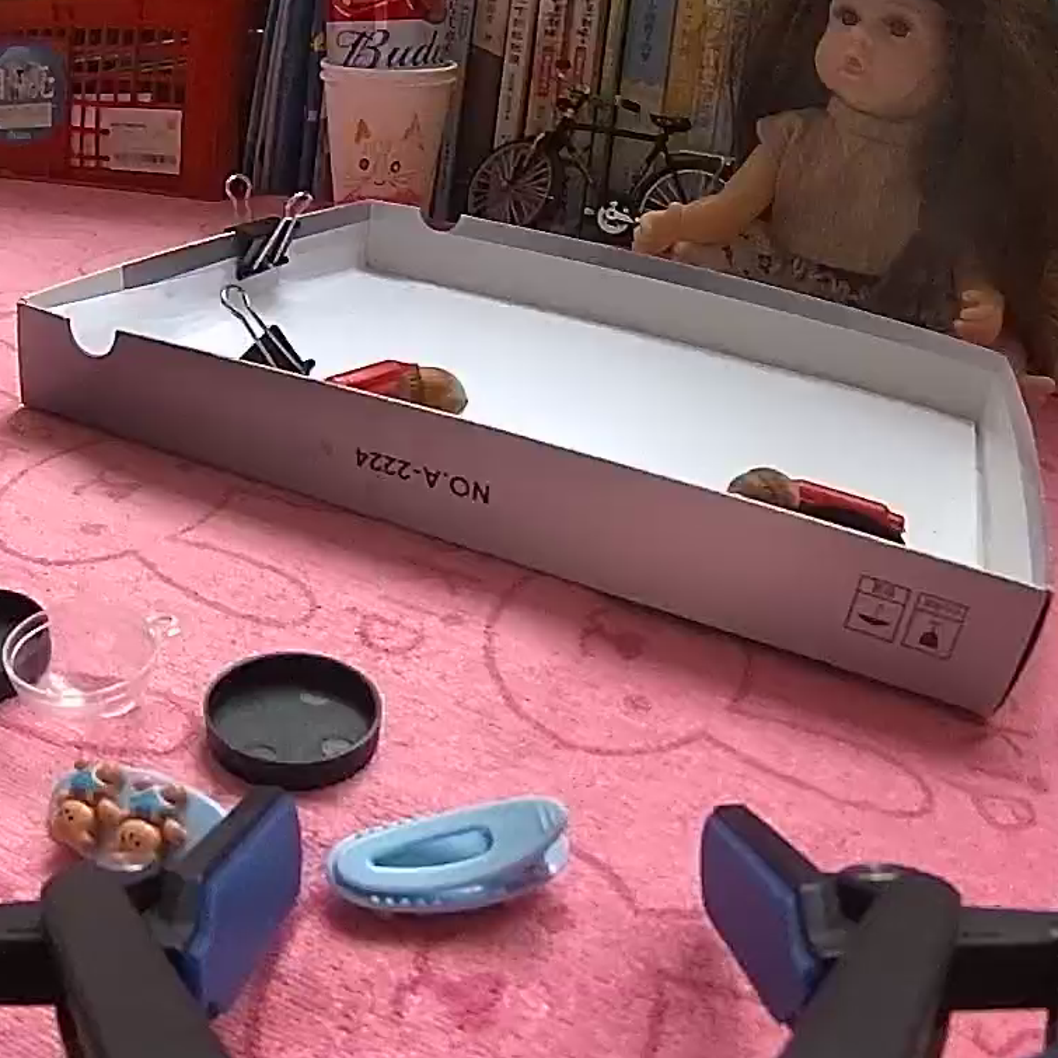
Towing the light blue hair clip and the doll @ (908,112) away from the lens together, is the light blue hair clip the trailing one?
Yes
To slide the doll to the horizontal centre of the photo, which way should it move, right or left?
Left
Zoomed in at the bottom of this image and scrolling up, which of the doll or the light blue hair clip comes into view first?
The light blue hair clip
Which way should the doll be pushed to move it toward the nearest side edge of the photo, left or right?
Right
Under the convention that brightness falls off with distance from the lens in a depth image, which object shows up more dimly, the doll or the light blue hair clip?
The doll
